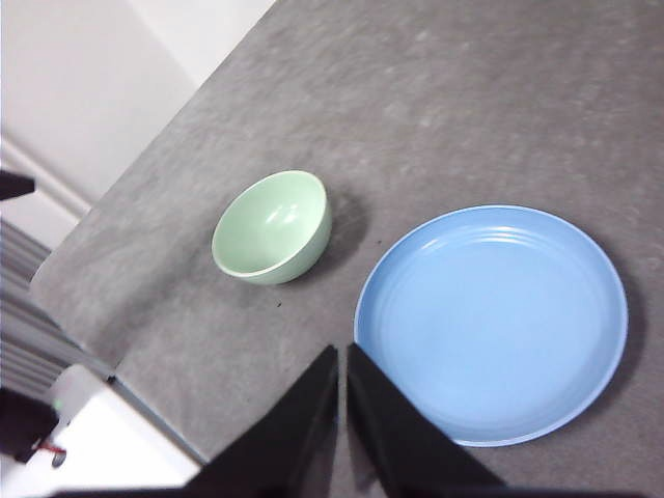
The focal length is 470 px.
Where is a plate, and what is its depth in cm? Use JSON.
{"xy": [492, 313], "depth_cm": 37.1}
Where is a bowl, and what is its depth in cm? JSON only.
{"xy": [271, 236], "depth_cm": 54.3}
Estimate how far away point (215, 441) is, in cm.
41.8
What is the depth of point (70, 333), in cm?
60.4
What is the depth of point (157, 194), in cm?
71.1
